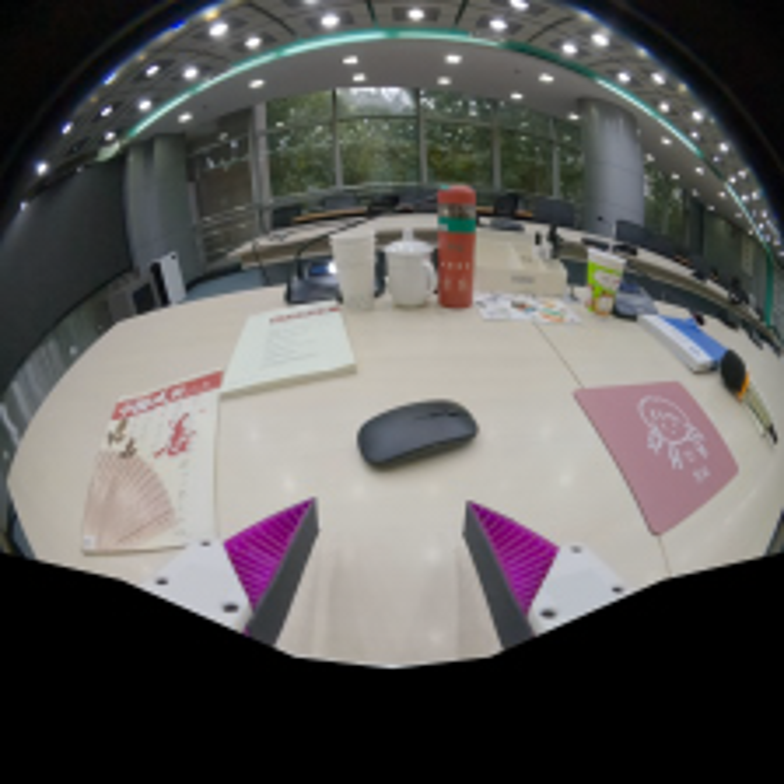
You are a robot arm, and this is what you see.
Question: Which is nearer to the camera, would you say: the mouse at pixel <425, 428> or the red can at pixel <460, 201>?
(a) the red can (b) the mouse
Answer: b

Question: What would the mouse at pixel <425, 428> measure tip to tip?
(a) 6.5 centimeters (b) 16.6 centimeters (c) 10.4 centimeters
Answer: c

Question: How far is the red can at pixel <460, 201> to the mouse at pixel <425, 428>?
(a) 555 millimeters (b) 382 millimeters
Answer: b

